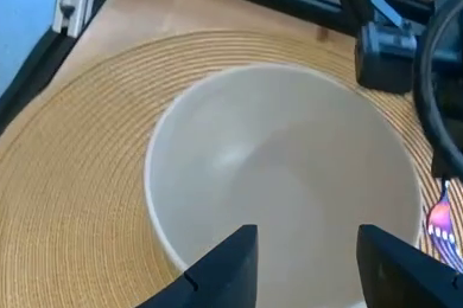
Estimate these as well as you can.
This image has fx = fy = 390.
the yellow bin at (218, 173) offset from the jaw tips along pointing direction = Not in the image.
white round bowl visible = Yes.
